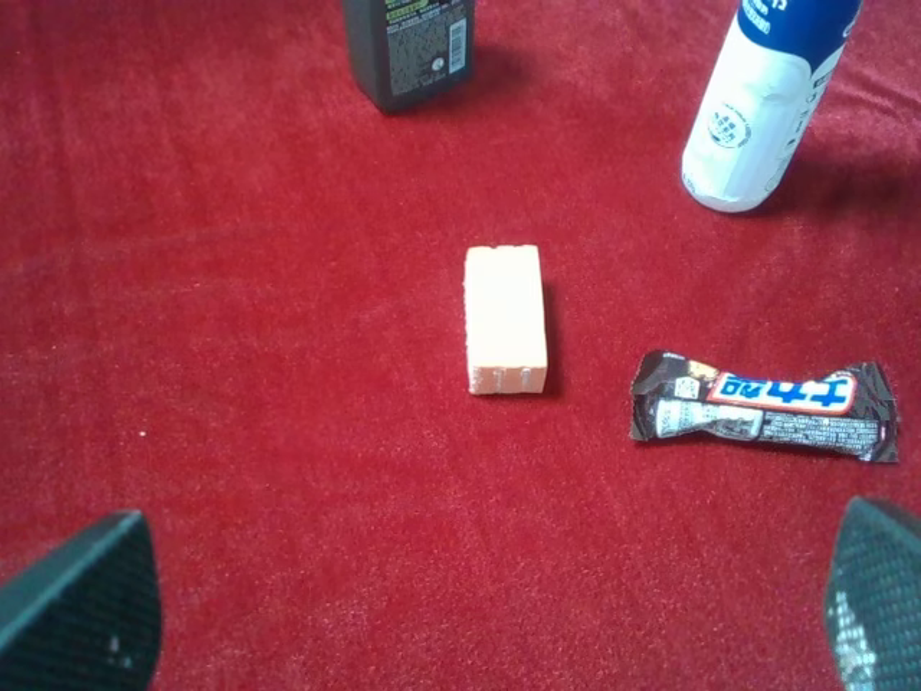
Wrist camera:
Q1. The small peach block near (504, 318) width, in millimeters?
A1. 35 millimeters

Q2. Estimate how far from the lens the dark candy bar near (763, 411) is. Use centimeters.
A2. 37.5 centimeters

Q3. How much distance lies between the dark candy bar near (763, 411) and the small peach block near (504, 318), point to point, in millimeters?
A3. 117 millimeters

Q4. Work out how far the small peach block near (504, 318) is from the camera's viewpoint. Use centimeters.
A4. 39.1 centimeters

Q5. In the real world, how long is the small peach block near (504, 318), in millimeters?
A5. 70 millimeters

